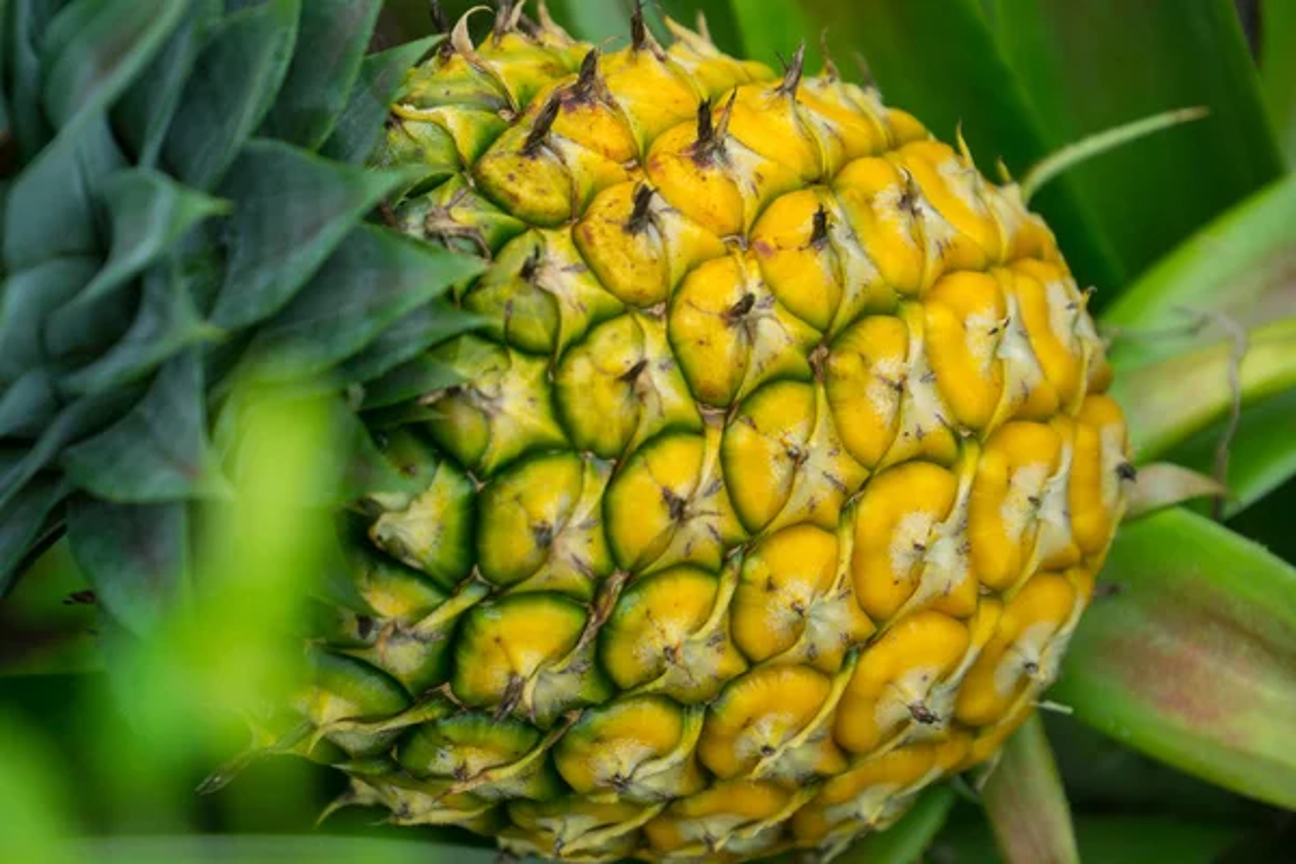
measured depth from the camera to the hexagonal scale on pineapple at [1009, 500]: 36.3 cm.
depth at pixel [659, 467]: 34.3 cm.
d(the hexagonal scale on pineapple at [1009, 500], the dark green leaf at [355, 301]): 11.1 cm.
